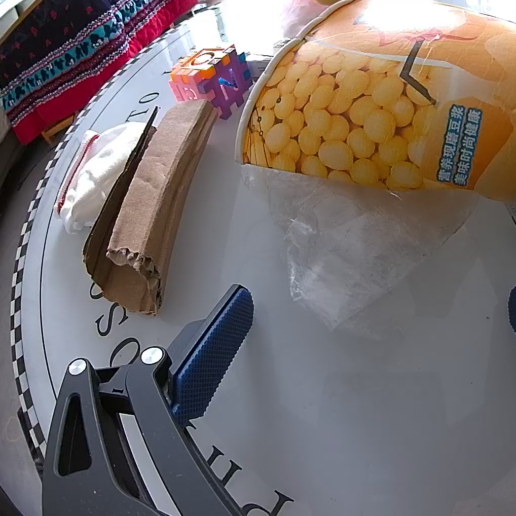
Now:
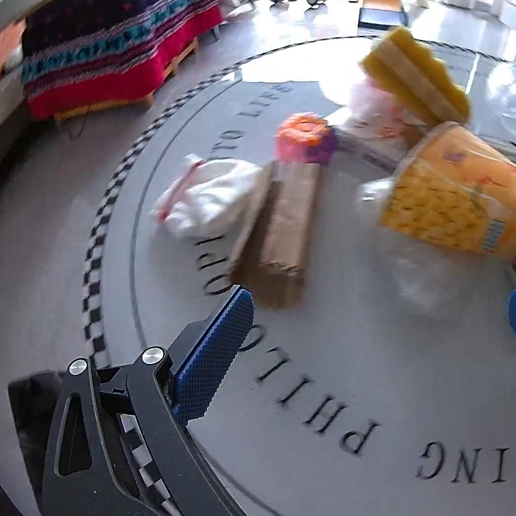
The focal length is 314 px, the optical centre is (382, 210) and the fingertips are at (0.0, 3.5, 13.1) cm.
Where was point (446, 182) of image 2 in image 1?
[349, 55]
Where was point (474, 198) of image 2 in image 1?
[404, 71]
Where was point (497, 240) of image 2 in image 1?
[470, 155]
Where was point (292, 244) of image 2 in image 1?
[143, 218]
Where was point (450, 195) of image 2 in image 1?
[356, 75]
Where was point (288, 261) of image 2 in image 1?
[133, 246]
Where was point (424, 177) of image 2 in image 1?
[311, 58]
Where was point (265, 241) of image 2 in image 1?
[117, 219]
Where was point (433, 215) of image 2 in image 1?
[321, 122]
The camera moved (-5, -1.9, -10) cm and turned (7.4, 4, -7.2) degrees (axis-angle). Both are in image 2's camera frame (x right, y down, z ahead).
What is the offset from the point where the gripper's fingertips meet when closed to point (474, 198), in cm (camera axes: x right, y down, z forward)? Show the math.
In image 1: (404, 71)
Lens distortion: small
Corrected for the turn = (404, 71) rotated by (-7.4, -4, 7.2) degrees = (395, 120)
Parallax in x = 395 − 474 = -79 px
Pixels from centre = 395 − 382 = 13 px
Depth = (focal length × move right − pixels from centre × move ahead) ÷ parallax = (314 × (-5) − 13 × (-10)) ÷ (-79) = (-1570 − (-130)) ÷ (-79) = -1440 ÷ (-79) = 18.2 cm
Right of the camera ≈ 5.5 cm
Down from the camera ≈ -0.7 cm
From the fingertips = (right, down, depth) − fingertips = (5.5, -0.7, 18.2) − (0.0, 3.5, 13.1) = (5.5, -4.2, 5.1) cm
Between the fingers? no
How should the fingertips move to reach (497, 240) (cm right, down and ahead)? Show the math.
In image 1: (470, 155)
Lens distortion: too large to triangulate
Estimated depth ≈ 17.9 cm
Right of the camera ≈ 6.9 cm
Down from the camera ≈ 1.8 cm
From the fingertips = (right, down, depth) − fingertips = (6.9, 1.8, 17.9) − (0.0, 3.5, 13.1) = (6.9, -1.7, 4.8) cm
Between the fingers? no
